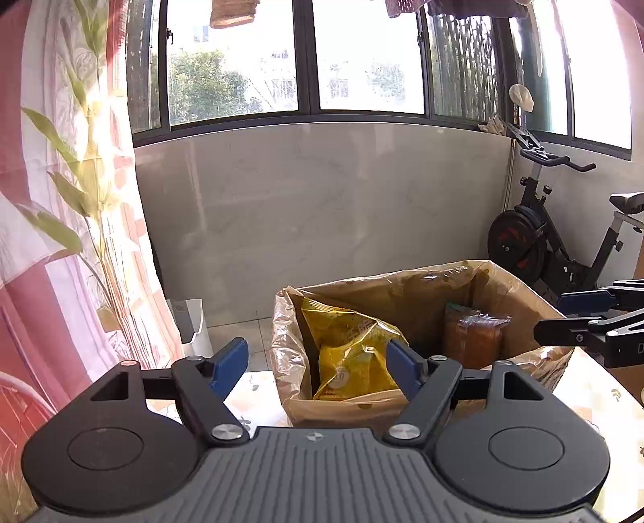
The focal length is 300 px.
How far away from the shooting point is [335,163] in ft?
4.52

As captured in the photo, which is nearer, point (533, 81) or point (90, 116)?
point (90, 116)

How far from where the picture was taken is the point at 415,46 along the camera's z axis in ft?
4.38

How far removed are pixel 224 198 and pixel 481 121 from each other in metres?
1.70

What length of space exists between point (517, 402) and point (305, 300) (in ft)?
0.92

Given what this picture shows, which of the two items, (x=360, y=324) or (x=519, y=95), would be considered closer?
(x=360, y=324)

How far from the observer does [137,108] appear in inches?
45.28

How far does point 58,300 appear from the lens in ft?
1.02

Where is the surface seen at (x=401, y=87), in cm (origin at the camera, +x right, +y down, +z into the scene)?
(49.9, -106.2, 143.0)

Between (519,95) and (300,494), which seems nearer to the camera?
(300,494)

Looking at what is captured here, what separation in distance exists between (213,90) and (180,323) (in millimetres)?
1097

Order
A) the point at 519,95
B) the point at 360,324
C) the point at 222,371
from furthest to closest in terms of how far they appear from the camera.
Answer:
the point at 519,95 > the point at 360,324 > the point at 222,371

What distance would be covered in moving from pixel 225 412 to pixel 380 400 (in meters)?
0.15

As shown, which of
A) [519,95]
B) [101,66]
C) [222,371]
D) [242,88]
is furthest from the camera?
[519,95]

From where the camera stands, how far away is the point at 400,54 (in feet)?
4.41

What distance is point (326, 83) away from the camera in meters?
1.34

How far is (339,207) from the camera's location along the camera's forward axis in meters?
1.47

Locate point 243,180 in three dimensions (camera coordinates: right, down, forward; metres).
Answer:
(-0.325, -0.418, 1.298)

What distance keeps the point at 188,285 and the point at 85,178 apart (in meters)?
1.06

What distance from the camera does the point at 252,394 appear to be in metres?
0.48

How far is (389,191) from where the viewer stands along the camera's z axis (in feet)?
4.94

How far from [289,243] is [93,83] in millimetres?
1164

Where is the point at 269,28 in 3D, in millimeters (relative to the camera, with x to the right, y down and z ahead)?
(-232, -1242, 1138)
